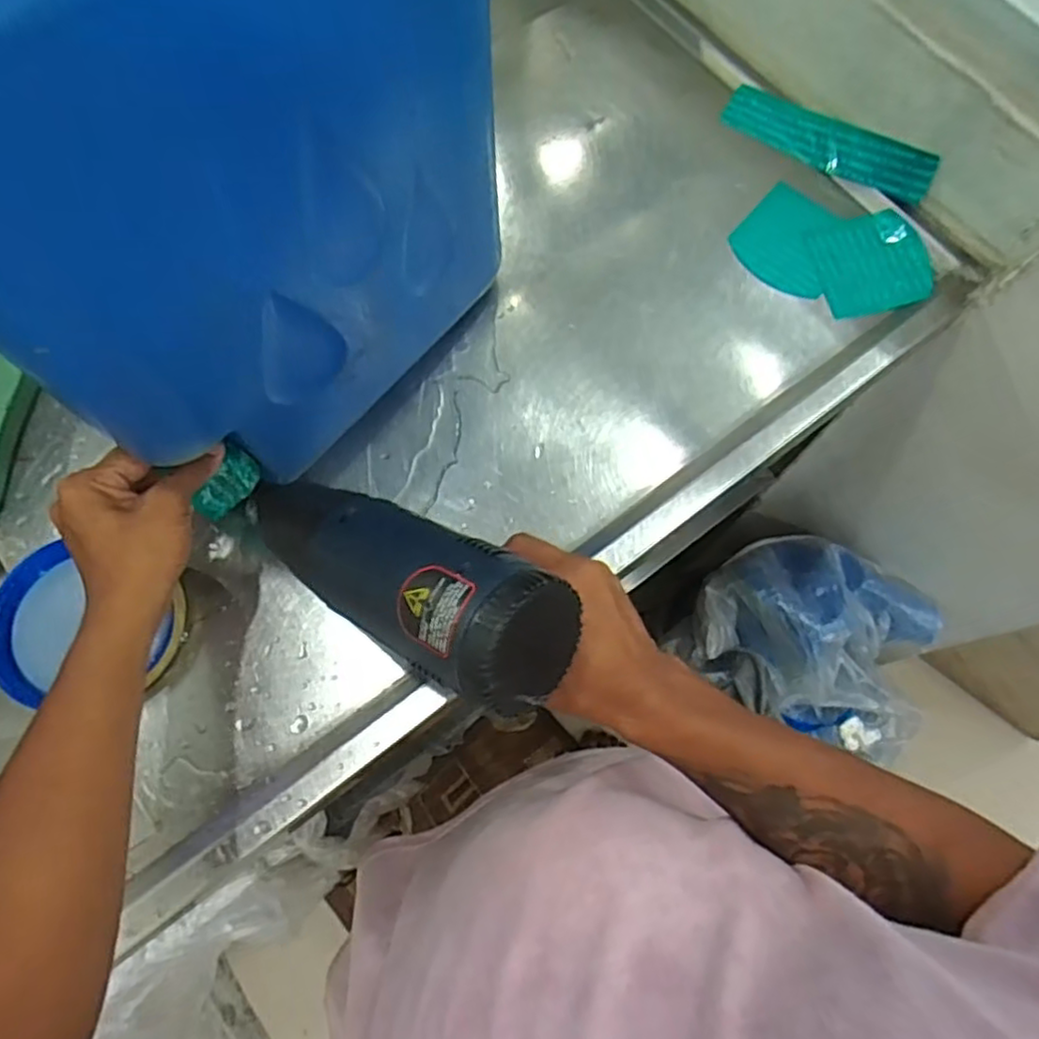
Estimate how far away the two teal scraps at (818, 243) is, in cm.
61.8
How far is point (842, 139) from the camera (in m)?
0.63
